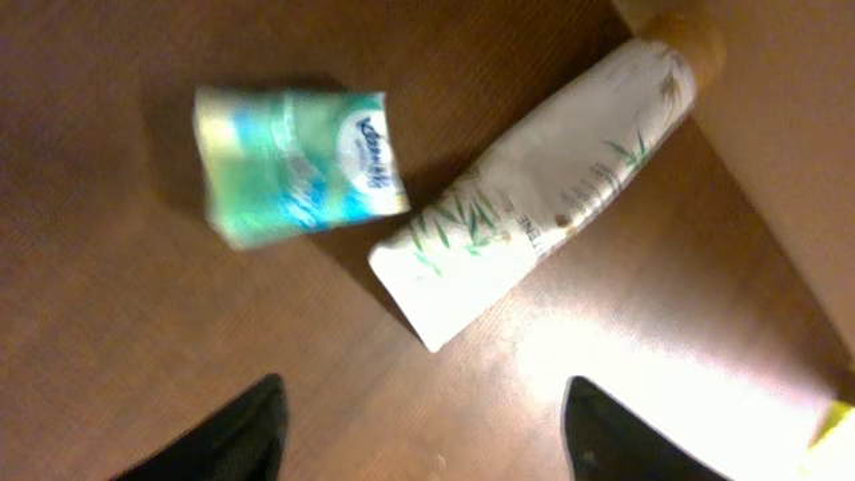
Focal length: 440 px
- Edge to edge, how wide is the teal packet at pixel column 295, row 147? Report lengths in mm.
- about 72mm
